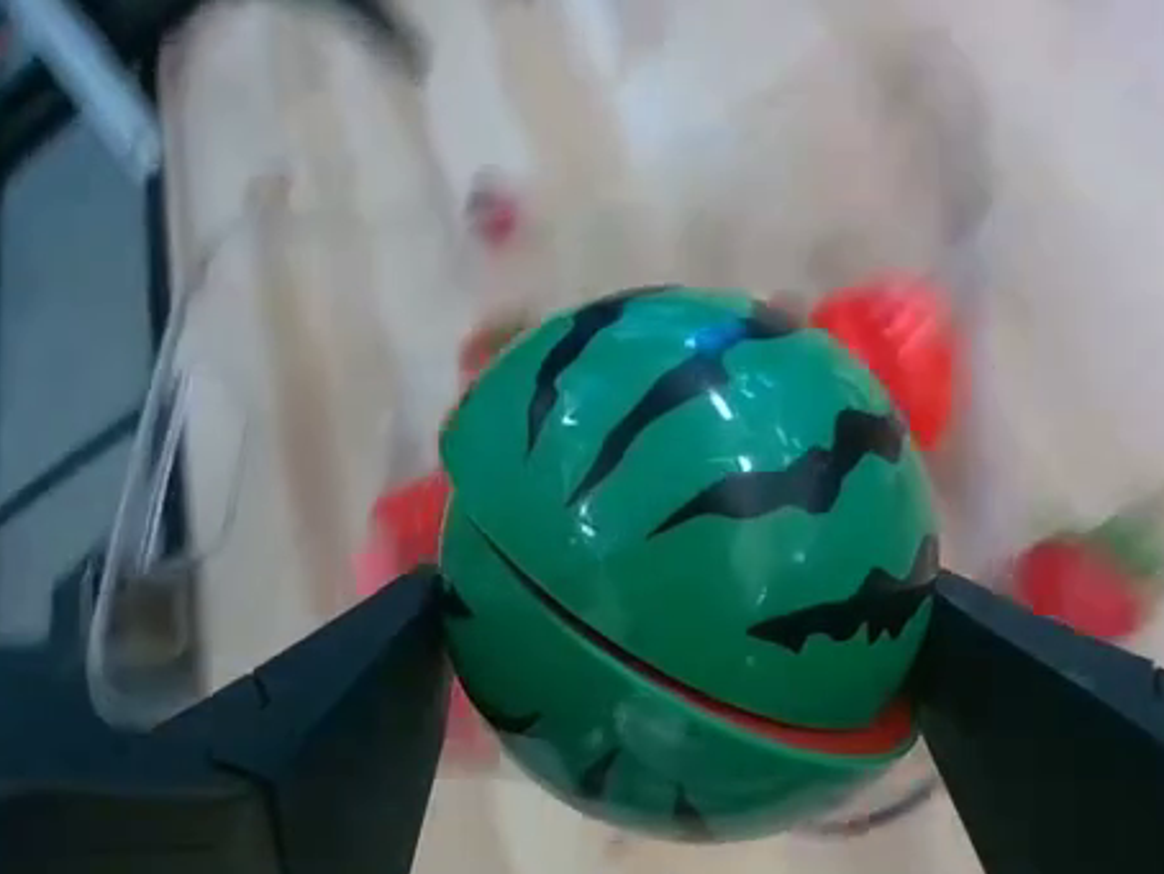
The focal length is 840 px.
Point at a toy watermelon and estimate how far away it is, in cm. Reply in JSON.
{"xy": [685, 557], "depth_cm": 7.9}
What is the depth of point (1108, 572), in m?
0.23
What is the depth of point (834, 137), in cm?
31.3
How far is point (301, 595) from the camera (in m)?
0.36
